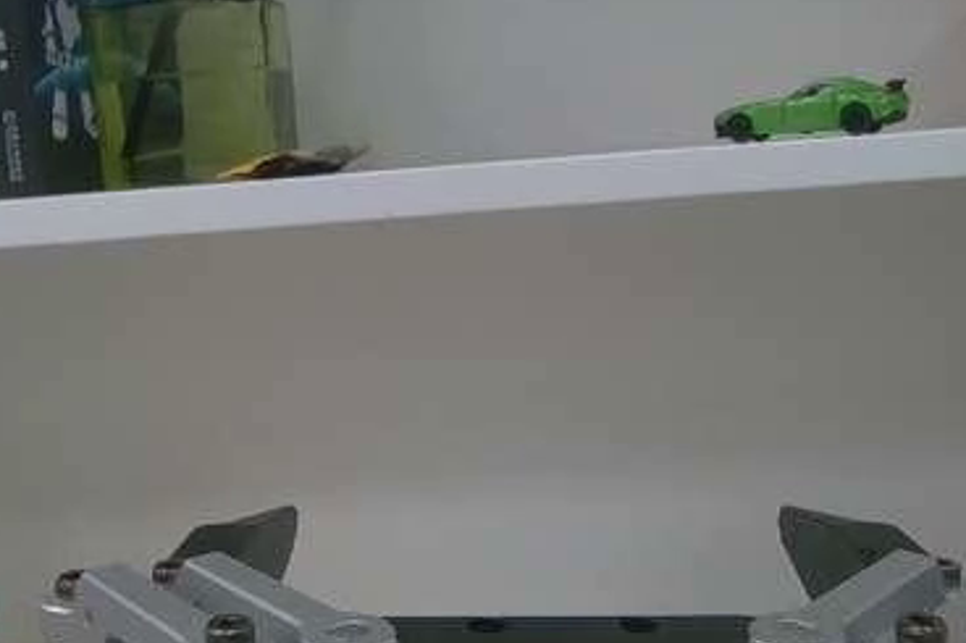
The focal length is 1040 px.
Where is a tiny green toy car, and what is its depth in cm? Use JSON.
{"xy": [854, 106], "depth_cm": 42.7}
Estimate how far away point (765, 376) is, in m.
0.643
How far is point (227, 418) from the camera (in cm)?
65.2
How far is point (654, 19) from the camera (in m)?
0.614
